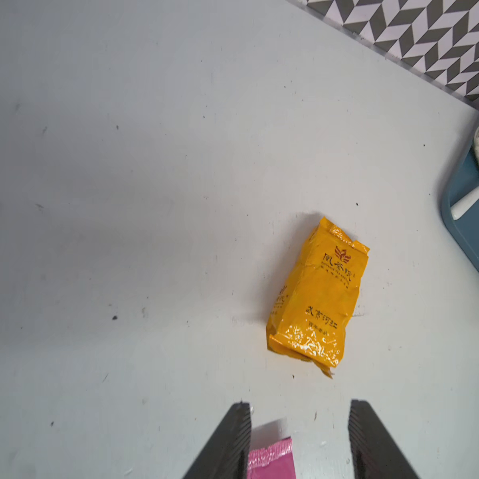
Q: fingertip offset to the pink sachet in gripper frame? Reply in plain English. Should be 0.3 cm to the left, 11.7 cm down and 3.9 cm forward.
